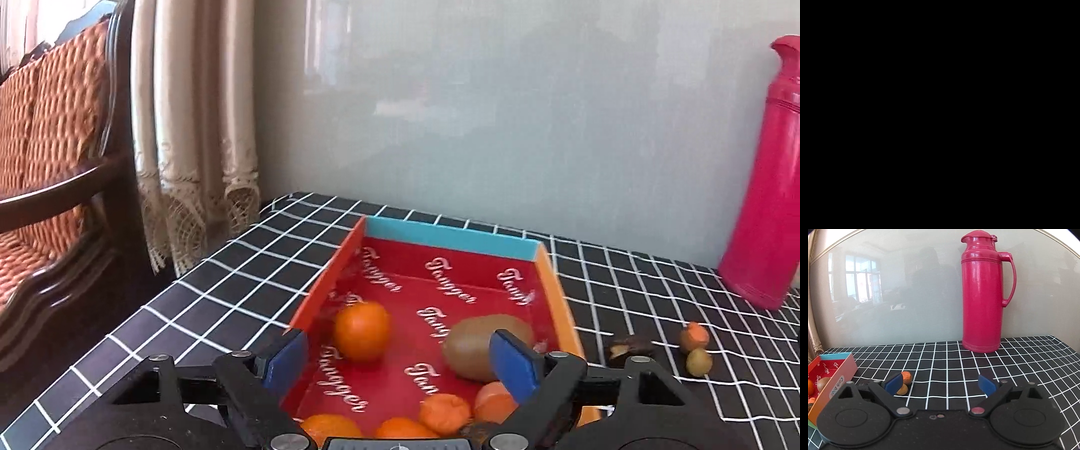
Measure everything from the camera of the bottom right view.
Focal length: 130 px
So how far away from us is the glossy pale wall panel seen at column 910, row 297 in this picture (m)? 0.430
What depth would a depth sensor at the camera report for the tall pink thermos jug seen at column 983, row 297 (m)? 0.318
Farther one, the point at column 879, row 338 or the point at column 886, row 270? point at column 879, row 338
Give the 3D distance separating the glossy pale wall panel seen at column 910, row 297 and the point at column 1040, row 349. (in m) 0.514
